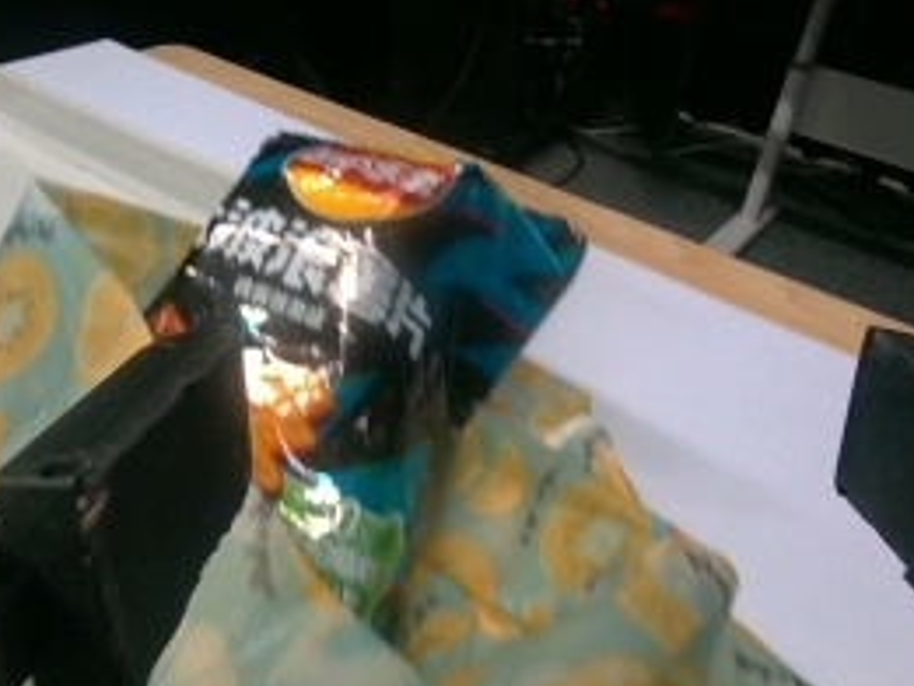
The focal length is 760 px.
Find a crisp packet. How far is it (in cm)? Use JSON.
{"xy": [393, 271], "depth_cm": 25.8}
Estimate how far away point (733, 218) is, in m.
1.74
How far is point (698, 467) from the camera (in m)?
0.35
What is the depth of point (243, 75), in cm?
71.6
